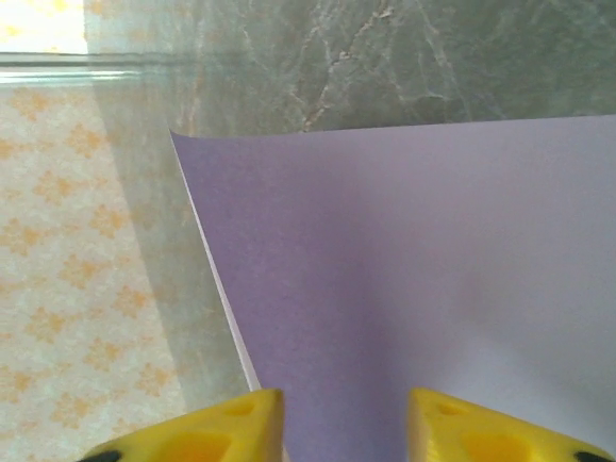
i need the depth for the lavender paper sheet at column 487, row 263
(in inches) Approx. 3.8 inches
Hey, is the hand aimed at the lavender paper sheet at column 487, row 263 to within about 0.8 inches? Yes or no? No
